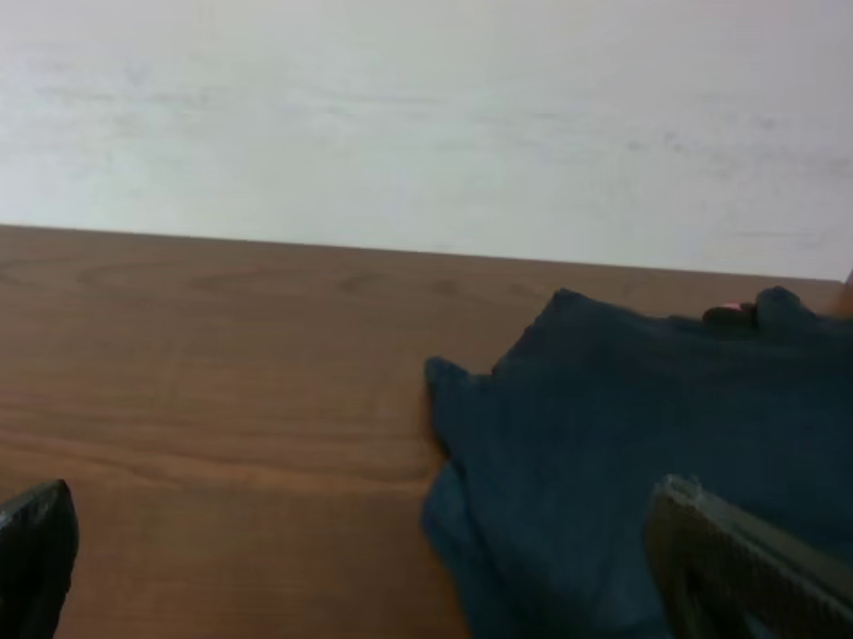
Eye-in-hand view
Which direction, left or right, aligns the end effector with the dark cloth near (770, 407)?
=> Right.
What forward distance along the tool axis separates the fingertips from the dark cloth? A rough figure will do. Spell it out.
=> One hundred seventy-nine millimetres.
